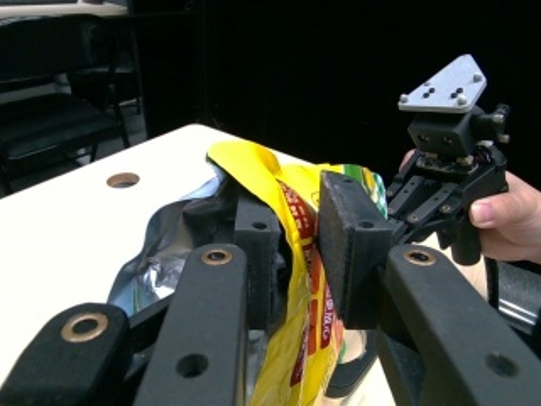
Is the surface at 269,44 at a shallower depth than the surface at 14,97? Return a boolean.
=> true
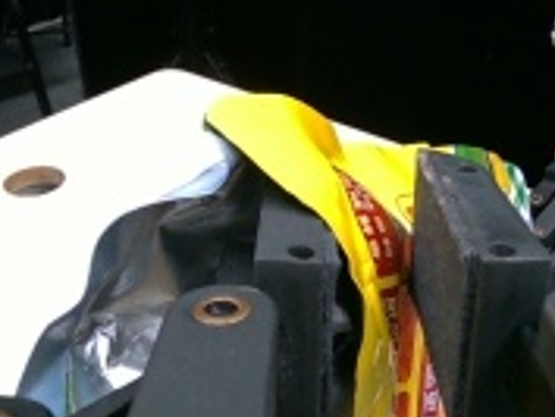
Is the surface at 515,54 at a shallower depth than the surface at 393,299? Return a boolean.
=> false
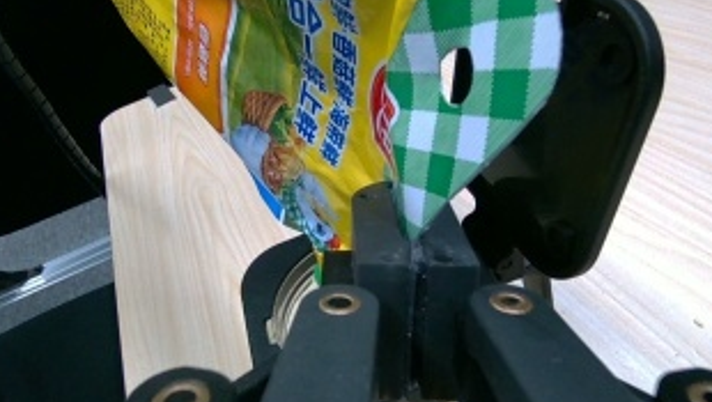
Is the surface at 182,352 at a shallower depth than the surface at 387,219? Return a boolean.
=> false
